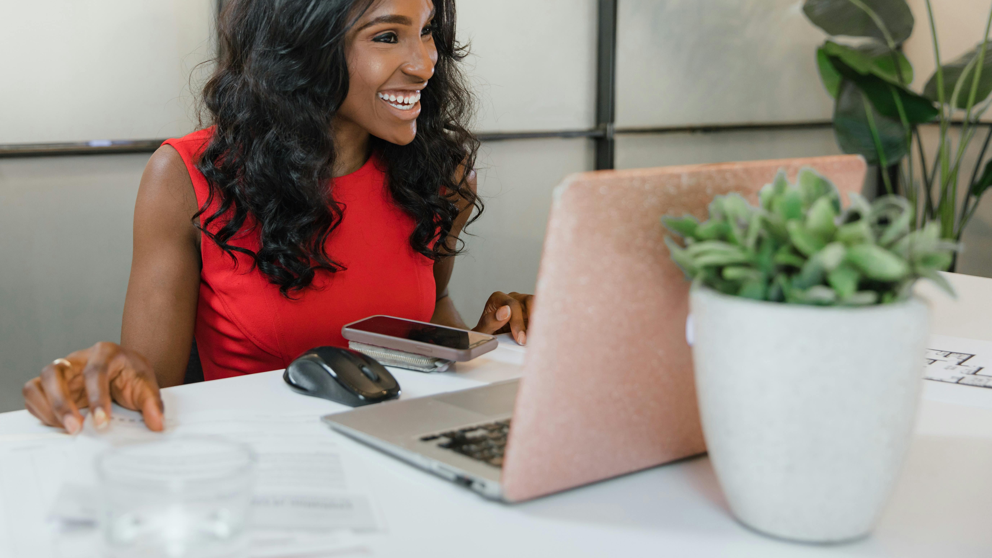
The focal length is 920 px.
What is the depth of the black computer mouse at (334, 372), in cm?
102.8
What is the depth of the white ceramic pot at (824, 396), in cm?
64.5
